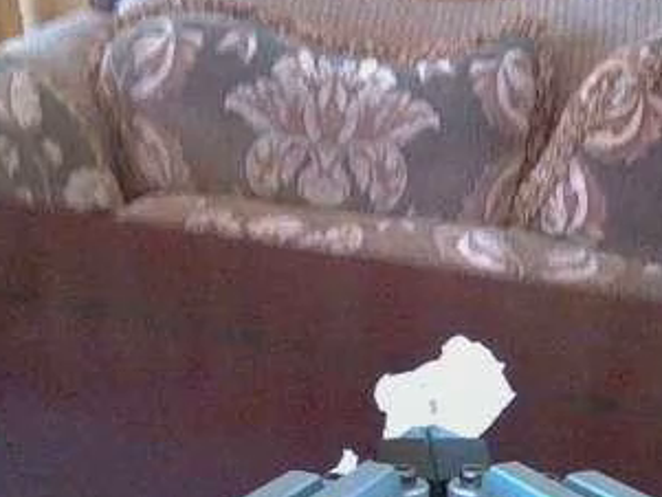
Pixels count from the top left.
Q1. Would you say the point at (564, 438) is behind the point at (436, 9), depth-wise, from the camera's view?
A: No
B: Yes
A1. A

Q2. Would you say the point at (432, 122) is behind the point at (157, 381), depth-wise, from the camera's view?
A: No
B: Yes
A2. B

Q3. Would you say the point at (168, 267) is behind the point at (462, 172), depth-wise, from the camera's view?
A: No
B: Yes
A3. A

Q4. the depth at the point at (89, 113)?
A: 1.3 meters
B: 0.6 meters
C: 0.3 meters
A4. A

Q5. How far is it from the point at (168, 267) over to the point at (462, 172)?
A: 1.6 meters
B: 1.0 meters
A5. B

